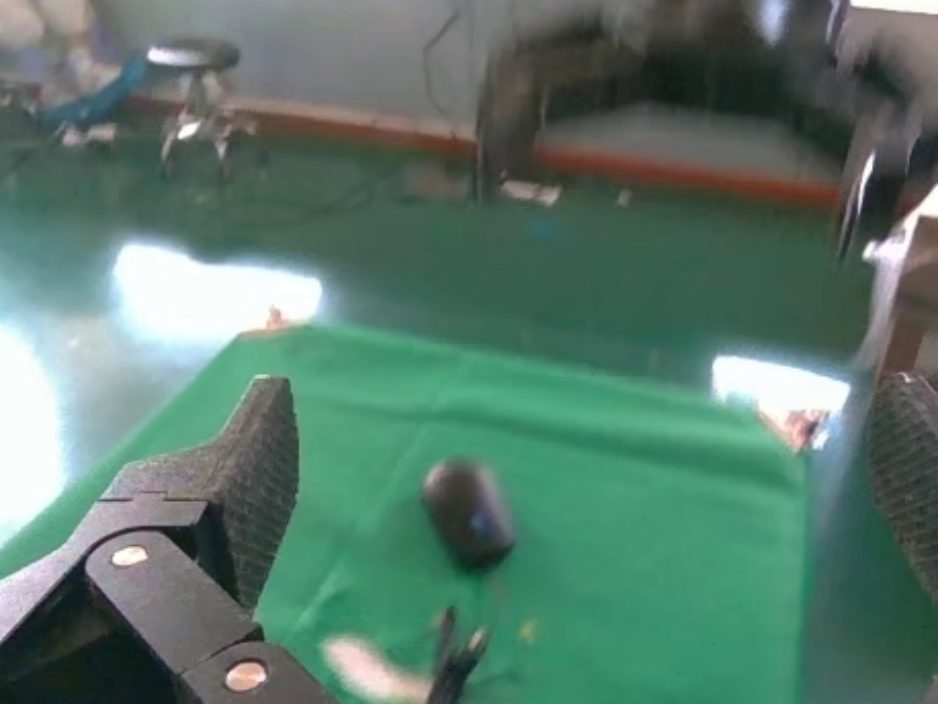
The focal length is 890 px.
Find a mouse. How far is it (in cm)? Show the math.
Pixel: (459, 492)
Edges: (446, 461), (494, 565)
Size in the image = √((494 - 446)² + (565 - 461)²) = 115 px
Real size ≈ 9.6 cm
Distance from the camera = focal length × real size / size in the image = 890 × 9.6 / 115 = 74.3 cm
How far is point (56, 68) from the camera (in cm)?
381.8
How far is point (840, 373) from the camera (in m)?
2.51
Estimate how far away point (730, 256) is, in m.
3.11
